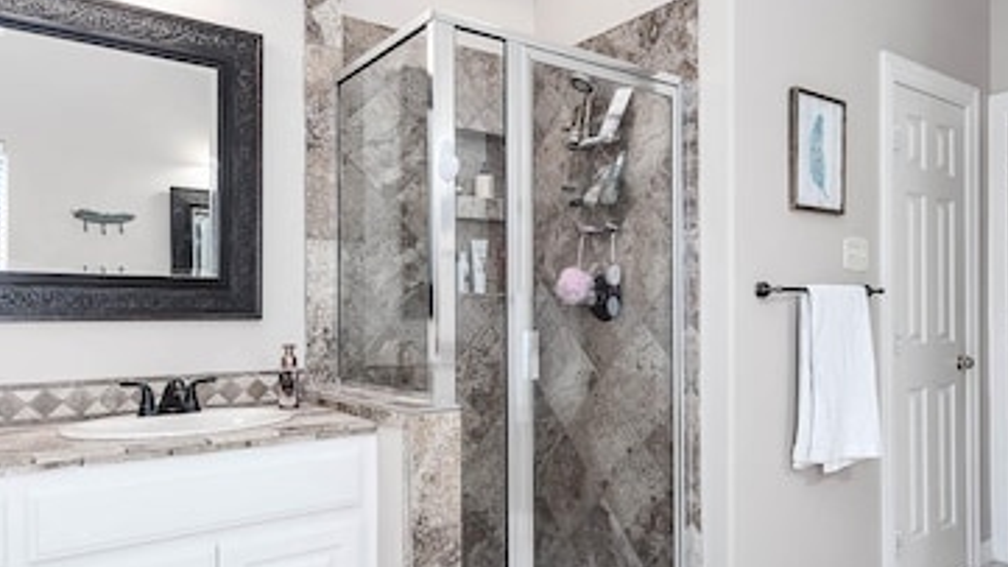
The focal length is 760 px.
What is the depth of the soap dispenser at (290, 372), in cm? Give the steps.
Endpoints: (288, 342), (288, 408)
Real span ~ 18.9 cm
Apparent span = 408 - 342 = 66 px
Depth = focal length * real span / apparent span = 760 * 18.9 / 66 = 217.6 cm
